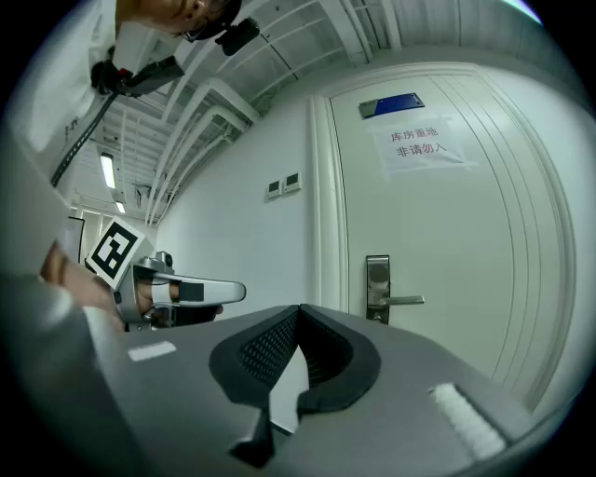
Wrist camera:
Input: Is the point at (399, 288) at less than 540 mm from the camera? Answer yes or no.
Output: Yes
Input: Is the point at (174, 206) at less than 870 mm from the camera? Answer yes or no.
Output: No
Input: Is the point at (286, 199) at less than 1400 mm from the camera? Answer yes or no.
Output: Yes
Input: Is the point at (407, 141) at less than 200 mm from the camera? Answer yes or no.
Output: No
